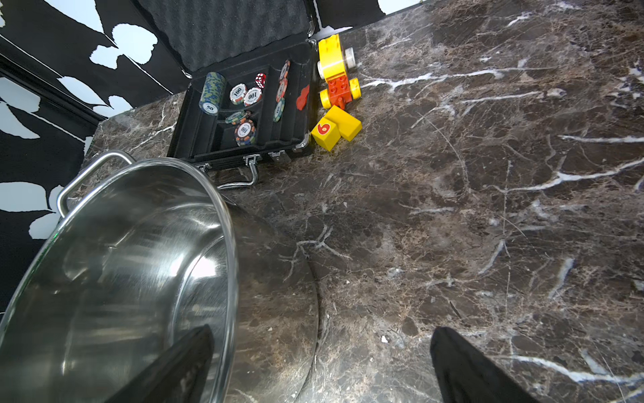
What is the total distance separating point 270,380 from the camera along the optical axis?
0.546 ft

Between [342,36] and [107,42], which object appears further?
[107,42]

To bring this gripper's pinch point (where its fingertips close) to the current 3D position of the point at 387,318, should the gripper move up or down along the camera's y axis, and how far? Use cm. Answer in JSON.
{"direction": "down", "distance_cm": 6.5}

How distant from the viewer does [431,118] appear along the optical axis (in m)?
0.305

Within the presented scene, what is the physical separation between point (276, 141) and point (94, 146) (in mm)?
630

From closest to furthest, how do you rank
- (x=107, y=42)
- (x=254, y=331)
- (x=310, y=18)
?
(x=254, y=331)
(x=310, y=18)
(x=107, y=42)

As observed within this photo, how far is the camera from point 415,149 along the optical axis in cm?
29.9

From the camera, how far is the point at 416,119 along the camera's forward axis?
31.2 centimetres

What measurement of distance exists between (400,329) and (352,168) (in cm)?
19.6

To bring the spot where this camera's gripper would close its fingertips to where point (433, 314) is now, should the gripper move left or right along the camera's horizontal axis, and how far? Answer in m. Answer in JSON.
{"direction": "right", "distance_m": 0.120}

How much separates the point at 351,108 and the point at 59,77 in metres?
0.742

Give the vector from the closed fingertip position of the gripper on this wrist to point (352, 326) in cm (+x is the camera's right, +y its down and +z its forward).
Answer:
(3.8, 7.7, 16.5)

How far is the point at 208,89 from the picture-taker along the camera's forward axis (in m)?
0.428

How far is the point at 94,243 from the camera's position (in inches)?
9.61

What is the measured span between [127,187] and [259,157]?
0.546ft

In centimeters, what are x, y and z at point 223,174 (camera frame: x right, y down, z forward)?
(-17.1, -5.3, 40.7)

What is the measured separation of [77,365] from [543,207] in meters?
0.512

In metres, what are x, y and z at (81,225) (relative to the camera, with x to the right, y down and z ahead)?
(-0.240, 0.018, 0.228)

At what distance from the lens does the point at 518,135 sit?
0.860 ft

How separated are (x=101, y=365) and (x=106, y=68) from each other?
0.605 m

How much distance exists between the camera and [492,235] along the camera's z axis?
24.0 cm

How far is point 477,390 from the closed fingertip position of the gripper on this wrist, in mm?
54

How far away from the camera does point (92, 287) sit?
0.827 ft

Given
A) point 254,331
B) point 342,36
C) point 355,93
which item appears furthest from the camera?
point 342,36

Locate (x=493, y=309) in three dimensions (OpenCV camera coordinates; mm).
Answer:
(172, 94, 221)

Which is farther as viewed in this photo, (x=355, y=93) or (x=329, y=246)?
(x=355, y=93)

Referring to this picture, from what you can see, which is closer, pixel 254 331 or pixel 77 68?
pixel 254 331
